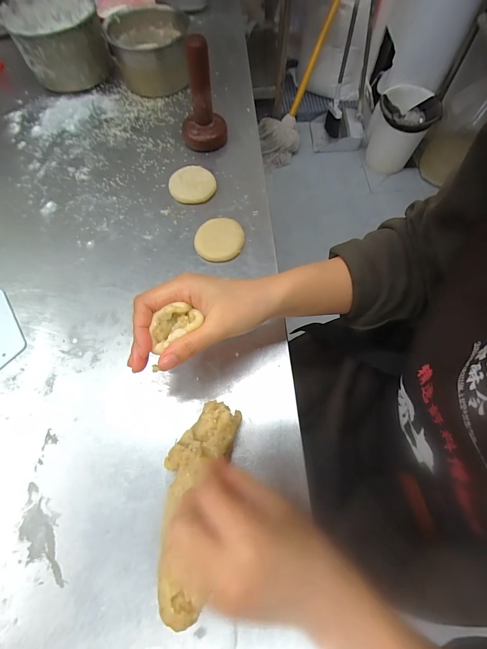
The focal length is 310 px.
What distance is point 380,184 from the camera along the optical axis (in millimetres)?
1543

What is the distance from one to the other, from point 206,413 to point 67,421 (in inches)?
5.93

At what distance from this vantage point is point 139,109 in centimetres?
52.0

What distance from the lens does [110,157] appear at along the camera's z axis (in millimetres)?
474

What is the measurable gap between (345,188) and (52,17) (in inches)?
52.38

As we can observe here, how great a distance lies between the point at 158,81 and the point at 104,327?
41.3 cm

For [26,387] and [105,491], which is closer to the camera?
[105,491]

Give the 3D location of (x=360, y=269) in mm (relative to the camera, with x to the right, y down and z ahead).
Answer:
(115, -54, 306)

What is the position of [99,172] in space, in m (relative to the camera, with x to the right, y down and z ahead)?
(-0.214, -0.226, 0.464)

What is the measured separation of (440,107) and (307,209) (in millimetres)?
731

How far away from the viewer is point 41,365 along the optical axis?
1.143 feet

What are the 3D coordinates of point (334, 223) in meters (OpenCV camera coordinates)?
(0.442, -0.492, 1.518)

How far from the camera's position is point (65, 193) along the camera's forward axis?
44.8cm

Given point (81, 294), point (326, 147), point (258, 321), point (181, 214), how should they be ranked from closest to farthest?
point (258, 321), point (81, 294), point (181, 214), point (326, 147)

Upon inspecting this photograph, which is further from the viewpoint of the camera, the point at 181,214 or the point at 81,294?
the point at 181,214

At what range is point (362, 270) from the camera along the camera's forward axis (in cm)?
30.6

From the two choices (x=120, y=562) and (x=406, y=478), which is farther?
(x=406, y=478)

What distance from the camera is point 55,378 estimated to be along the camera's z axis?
342 millimetres

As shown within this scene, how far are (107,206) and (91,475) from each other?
1.124ft

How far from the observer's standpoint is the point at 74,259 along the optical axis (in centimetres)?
40.1

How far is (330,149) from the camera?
162.7 cm

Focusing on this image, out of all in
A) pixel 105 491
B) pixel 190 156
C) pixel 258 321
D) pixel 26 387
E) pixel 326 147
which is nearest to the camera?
pixel 258 321

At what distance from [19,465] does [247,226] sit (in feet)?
1.224
